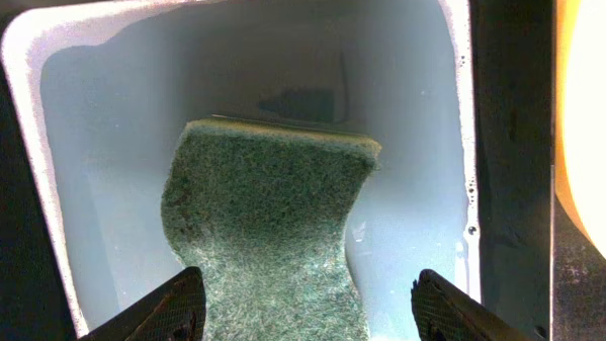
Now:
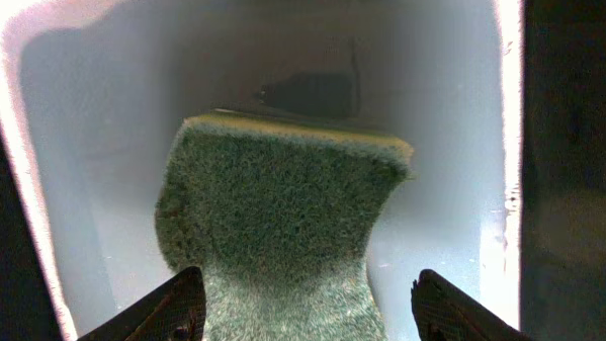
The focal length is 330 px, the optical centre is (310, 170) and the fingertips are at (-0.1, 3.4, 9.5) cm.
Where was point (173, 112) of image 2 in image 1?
[176, 116]
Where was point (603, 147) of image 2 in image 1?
[536, 145]
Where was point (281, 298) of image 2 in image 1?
[271, 275]
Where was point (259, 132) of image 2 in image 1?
[251, 132]
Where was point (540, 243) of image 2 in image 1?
[494, 227]
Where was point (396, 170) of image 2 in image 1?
[365, 163]
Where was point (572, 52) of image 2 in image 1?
[507, 67]
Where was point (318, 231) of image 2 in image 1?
[301, 216]
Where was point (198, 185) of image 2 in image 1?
[199, 178]
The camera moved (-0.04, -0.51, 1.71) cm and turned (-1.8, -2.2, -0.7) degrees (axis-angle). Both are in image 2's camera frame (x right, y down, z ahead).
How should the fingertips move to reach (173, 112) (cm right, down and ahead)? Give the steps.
Same point in image 1: (176, 116)
Lens distortion: small
Without the rotation = (176, 116) rotated by (1.8, 2.2, 0.7) degrees = (191, 105)
Shift in x = 191 − 173 = 18 px
Pixels from centre = 191 − 310 = -119 px
Depth = (focal length × move right − pixels from centre × move ahead) / shift = (330 × (-0.04) − (-119) × 1.71) / 18 = (-13.2 − (-203.49)) / 18 = 190.29 / 18 = 10.6 cm
Right of the camera = (x − centre x) × depth / focal length = (173 − 310) × 10.6 / 330 = -4.4 cm
Down from the camera = (y − centre y) × depth / focal length = (112 − 170) × 10.6 / 330 = -1.9 cm
From the fingertips = (right, down, depth) − fingertips = (-4.4, -1.9, 10.6) − (-0.1, 3.4, 9.5) = (-4.3, -5.3, 1.1) cm
Would the fingertips close on that exact spot? no
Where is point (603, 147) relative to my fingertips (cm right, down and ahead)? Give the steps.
Same point in image 1: (536, 145)
Lens distortion: small
Without the rotation = (536, 145) rotated by (1.8, 2.2, 0.7) degrees = (556, 137)
Shift in x = 556 − 603 = -47 px
Pixels from centre = 556 − 310 = 246 px
Depth = (focal length × move right − pixels from centre × move ahead) / shift = (330 × (-0.04) − 246 × 1.71) / (-47) = (-13.2 − 420.66) / (-47) = -433.86 / (-47) = 9.2 cm
Right of the camera = (x − centre x) × depth / focal length = (603 − 310) × 9.2 / 330 = 8.2 cm
Down from the camera = (y − centre y) × depth / focal length = (147 − 170) × 9.2 / 330 = -0.6 cm
From the fingertips = (right, down, depth) − fingertips = (8.2, -0.6, 9.2) − (-0.1, 3.4, 9.5) = (8.3, -4.0, -0.3) cm
Would the fingertips close on that exact spot? no
